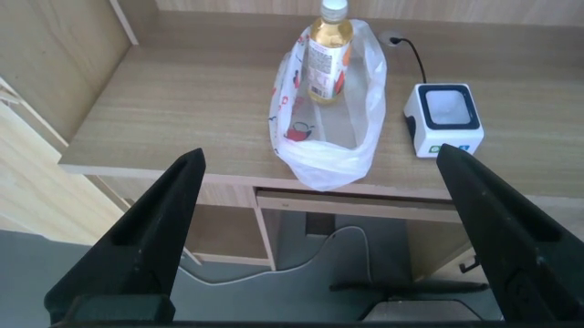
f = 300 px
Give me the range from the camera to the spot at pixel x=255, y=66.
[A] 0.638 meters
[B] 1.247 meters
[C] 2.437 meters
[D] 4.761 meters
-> [A] 0.638 meters
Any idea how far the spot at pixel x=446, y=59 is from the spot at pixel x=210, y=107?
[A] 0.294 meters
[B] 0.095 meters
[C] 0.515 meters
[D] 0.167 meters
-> [C] 0.515 meters
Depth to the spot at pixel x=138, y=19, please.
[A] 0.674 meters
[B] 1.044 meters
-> [A] 0.674 meters
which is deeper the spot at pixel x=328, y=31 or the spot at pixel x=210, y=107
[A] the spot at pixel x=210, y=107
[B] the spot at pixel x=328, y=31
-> [A] the spot at pixel x=210, y=107
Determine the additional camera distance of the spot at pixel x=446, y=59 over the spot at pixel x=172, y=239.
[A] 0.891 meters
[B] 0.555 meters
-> [B] 0.555 meters
